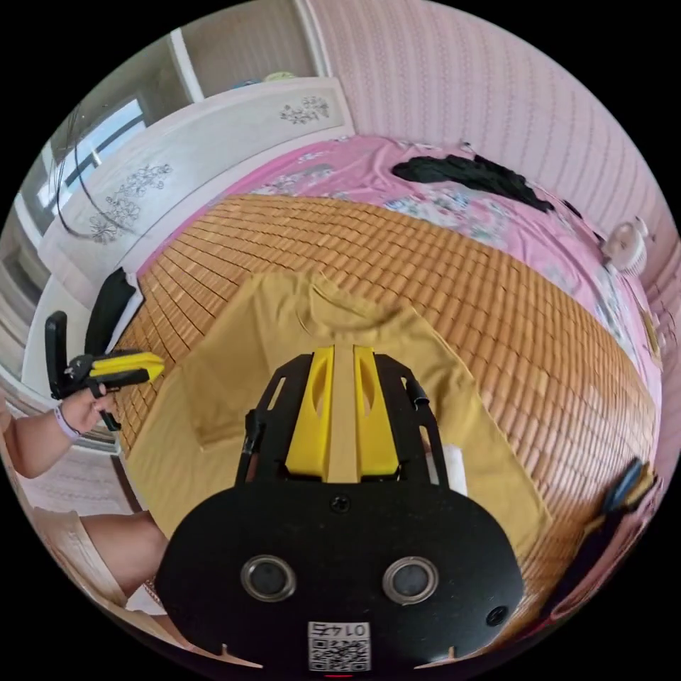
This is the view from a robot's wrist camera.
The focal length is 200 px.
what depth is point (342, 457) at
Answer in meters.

0.229 m

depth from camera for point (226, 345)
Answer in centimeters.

32.6 cm

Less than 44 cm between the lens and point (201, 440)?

yes

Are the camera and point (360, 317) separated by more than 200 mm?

yes

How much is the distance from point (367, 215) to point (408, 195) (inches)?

7.4 in

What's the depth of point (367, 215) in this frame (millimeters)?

445 mm

